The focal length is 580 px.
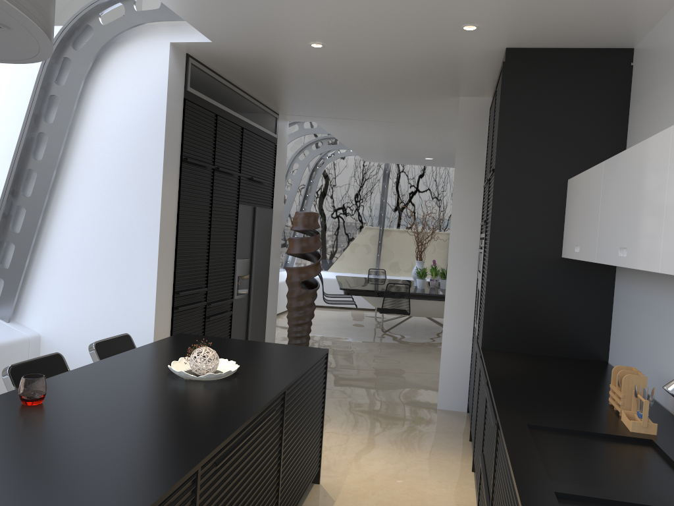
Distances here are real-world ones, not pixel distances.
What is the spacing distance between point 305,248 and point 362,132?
1.68 metres

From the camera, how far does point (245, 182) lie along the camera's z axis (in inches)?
234

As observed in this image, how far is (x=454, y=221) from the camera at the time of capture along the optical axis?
5.40m

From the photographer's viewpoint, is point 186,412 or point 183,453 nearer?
point 183,453

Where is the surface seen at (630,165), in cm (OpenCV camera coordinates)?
(125, -37, 248)

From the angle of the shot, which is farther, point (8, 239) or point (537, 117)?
point (8, 239)

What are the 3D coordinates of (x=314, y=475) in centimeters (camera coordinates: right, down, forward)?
(-13, 134, 353)

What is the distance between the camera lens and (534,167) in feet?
12.8

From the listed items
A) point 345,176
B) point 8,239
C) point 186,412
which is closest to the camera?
point 186,412

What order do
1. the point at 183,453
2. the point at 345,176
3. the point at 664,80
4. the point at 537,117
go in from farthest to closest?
1. the point at 345,176
2. the point at 537,117
3. the point at 664,80
4. the point at 183,453

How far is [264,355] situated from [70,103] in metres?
2.57

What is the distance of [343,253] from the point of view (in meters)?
12.4

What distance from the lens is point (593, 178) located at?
10.3 feet

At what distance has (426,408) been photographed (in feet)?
17.9

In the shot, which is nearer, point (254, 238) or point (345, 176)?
point (254, 238)

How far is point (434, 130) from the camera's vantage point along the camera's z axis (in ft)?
23.4

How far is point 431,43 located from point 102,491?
11.2ft

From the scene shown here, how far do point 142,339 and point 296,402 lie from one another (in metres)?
1.91

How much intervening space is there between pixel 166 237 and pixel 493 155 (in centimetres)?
254

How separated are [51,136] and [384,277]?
8.58 m

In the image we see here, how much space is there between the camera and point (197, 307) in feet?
16.6

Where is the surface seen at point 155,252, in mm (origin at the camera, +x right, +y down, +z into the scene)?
(-1357, -7, 4368)

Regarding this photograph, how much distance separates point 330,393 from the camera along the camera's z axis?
574cm
